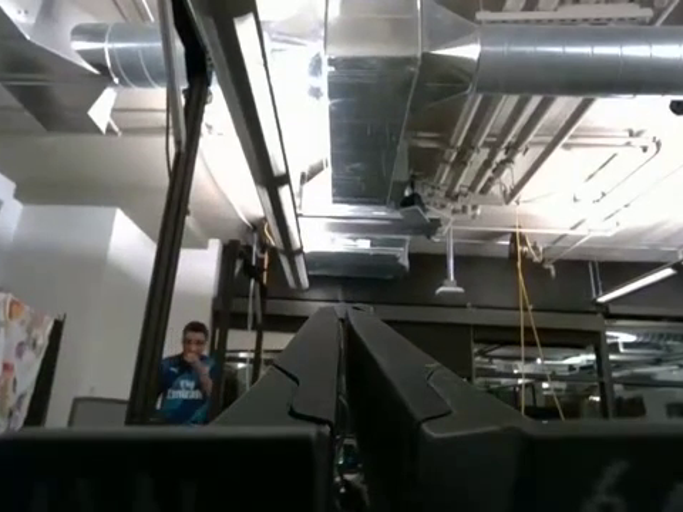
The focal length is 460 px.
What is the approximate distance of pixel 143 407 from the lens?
74.0 centimetres

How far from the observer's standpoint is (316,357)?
7.8cm

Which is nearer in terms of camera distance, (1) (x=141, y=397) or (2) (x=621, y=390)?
(1) (x=141, y=397)

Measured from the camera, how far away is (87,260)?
3894 mm

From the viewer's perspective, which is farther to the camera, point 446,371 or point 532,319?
point 532,319

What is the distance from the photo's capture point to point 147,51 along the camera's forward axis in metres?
2.08

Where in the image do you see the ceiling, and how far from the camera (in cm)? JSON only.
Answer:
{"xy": [508, 151], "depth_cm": 328.3}

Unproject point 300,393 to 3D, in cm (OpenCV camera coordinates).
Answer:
(-0.6, 1.9, 6.6)

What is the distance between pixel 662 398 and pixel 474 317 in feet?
6.12

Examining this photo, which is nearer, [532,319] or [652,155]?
[652,155]

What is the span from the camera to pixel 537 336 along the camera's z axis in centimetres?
474.1

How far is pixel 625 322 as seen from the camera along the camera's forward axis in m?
4.88

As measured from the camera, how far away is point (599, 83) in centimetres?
198.3

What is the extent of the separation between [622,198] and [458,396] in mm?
4378

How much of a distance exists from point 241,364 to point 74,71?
3.11m

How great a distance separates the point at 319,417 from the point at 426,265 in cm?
506.7

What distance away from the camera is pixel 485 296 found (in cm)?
490.1

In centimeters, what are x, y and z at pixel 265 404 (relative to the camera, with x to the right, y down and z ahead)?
(-1.0, 2.0, 6.2)
